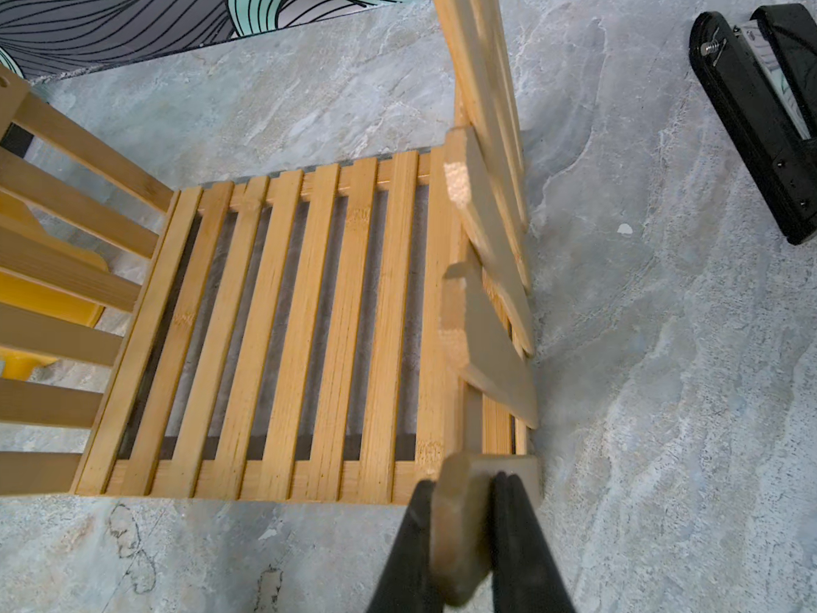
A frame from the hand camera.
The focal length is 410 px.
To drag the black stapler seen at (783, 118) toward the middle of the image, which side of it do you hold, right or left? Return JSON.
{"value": "left"}
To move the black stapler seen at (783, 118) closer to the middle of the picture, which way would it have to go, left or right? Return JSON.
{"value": "left"}
